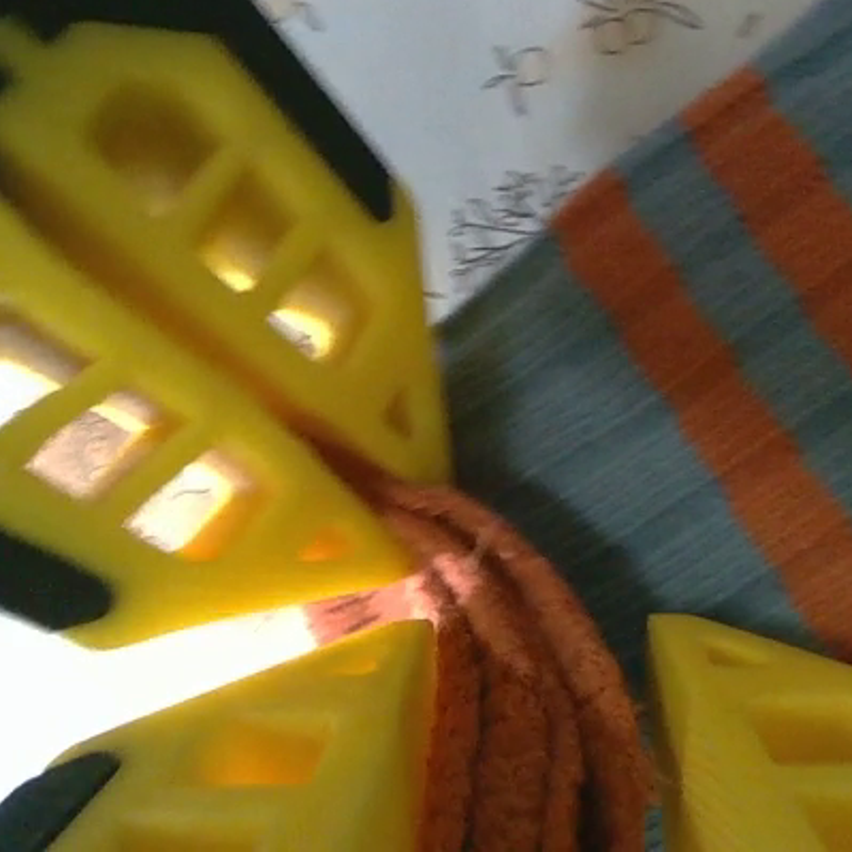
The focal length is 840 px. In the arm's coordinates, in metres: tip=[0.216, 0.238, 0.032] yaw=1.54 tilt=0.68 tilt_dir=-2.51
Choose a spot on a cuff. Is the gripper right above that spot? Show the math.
Cuff: at (526, 682)
Going straight down, the gripper lands at: (542, 656)
Error right in the picture ~ 0.001 m
Error up in the picture ~ -0.001 m
Picture right, in the arm's axes = (cos(yaw), sin(yaw)) = (cos(1.54), sin(1.54)) = (0.031, 1.000)
Picture up, in the arm's axes = (-sin(yaw), cos(yaw)) = (-1.000, 0.031)
Move = error right * picture right + error up * picture up = 0.001 * (0.031, 1.000) + (-0.001) * (-1.000, 0.031) = (0.001, 0.001) m
New position = tip + move = (0.216, 0.238) + (0.001, 0.001) = (0.217, 0.239) m
Distance to move = sqrt(0.001**2 + 0.001**2) = 0.001 m
Lined up (within 0.02 m)? 0.001 < 0.02, so yes
